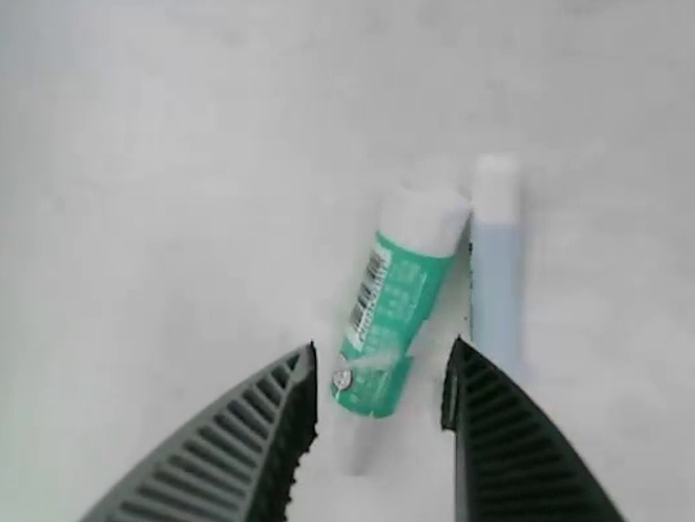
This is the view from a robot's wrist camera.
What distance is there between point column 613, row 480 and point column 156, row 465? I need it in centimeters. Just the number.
12.7

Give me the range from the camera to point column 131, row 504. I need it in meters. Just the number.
0.089

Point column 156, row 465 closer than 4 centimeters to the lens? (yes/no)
no

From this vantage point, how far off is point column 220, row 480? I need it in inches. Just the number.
3.7

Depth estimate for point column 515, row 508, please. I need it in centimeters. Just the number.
8.9

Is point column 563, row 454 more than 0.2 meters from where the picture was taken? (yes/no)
no

